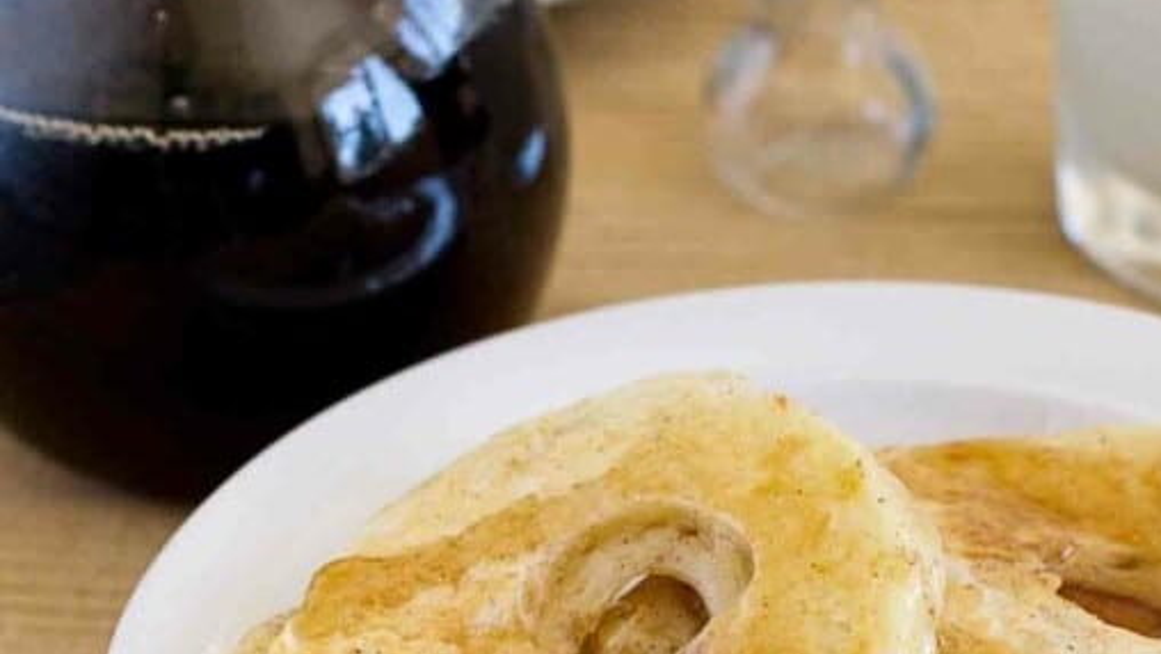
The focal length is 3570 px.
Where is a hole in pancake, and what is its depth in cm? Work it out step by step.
Position in the image: (641, 591)
Edge pixels: (533, 632), (750, 547)
Apparent size = √((750 - 533)² + (632 - 547)²) = 233 px
True size ≈ 3.3 cm
Depth = focal length × true size / apparent size = 3570 × 3.3 / 233 = 50.6 cm
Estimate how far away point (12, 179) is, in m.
0.572
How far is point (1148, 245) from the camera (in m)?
0.667
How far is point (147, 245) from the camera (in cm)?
57.0
